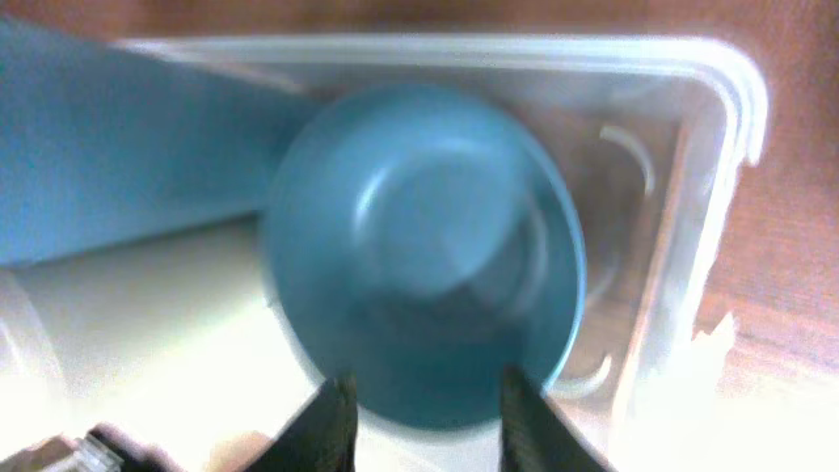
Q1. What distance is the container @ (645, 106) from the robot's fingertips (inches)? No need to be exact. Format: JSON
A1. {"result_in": 7}

